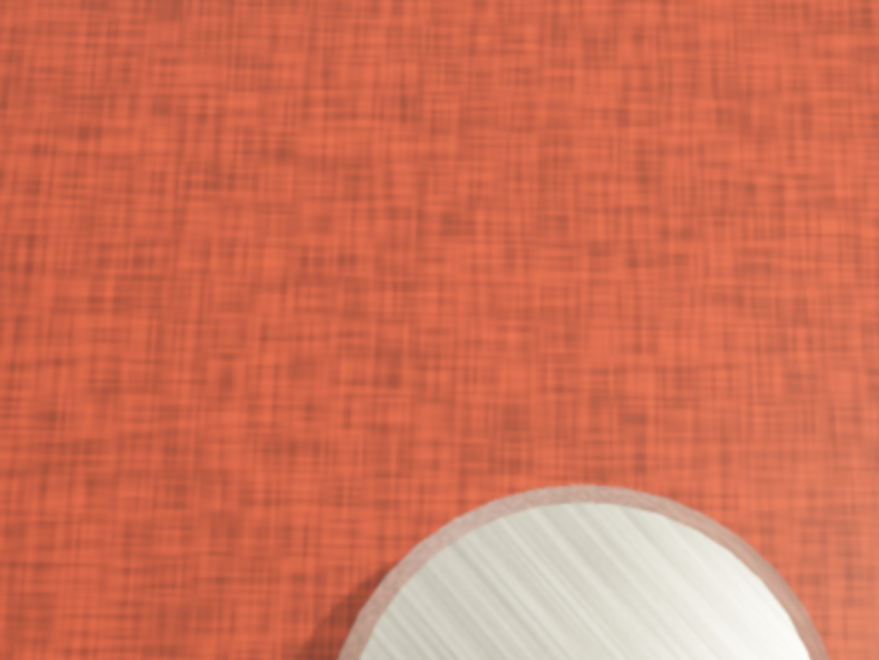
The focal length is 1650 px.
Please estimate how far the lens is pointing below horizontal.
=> 71 deg
